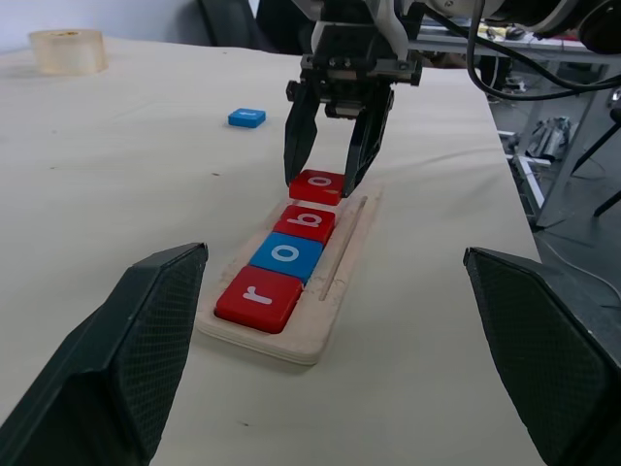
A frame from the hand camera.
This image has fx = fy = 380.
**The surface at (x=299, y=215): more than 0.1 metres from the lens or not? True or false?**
true

